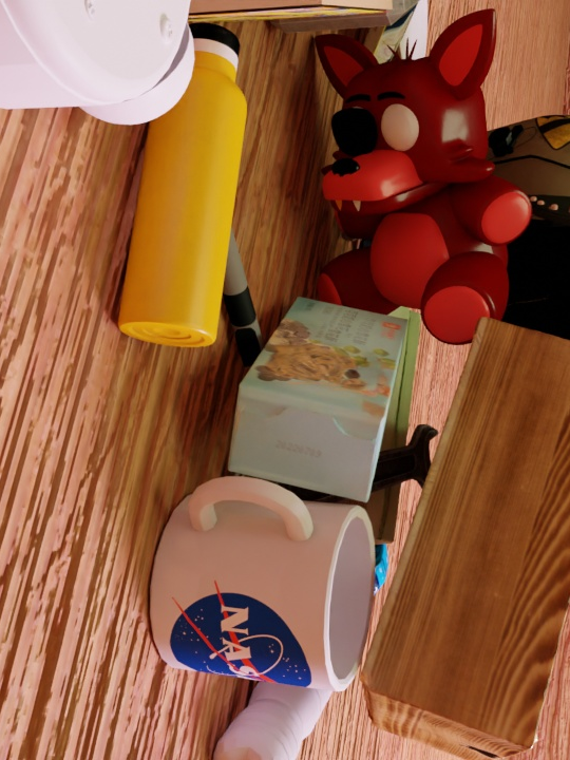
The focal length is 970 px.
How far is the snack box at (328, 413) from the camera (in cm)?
55.4
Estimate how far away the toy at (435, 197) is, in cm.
63.9
